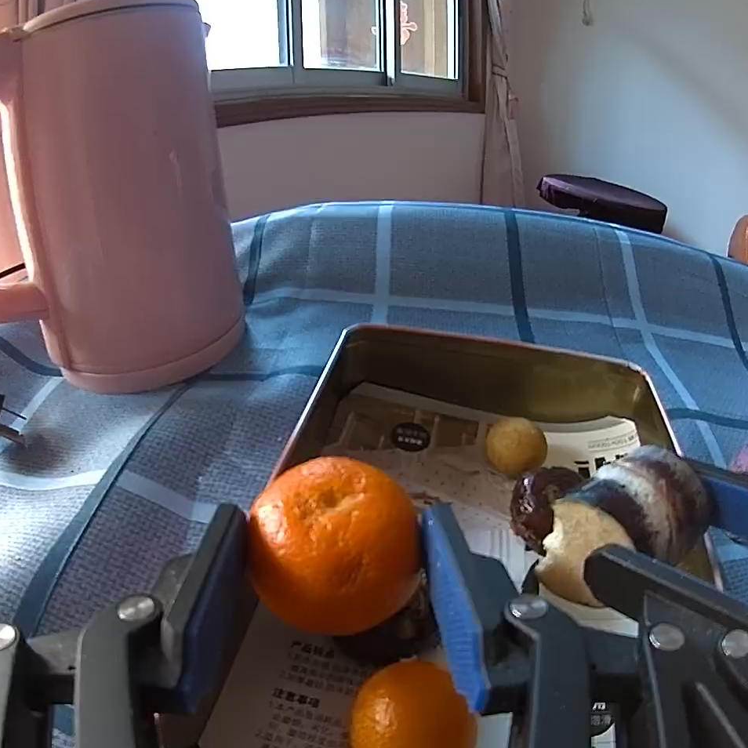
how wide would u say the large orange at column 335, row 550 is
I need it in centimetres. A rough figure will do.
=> 4 cm
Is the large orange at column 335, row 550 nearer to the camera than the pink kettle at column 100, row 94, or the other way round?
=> The large orange
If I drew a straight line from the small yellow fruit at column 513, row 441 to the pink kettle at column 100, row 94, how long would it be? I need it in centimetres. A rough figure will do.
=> 26 cm
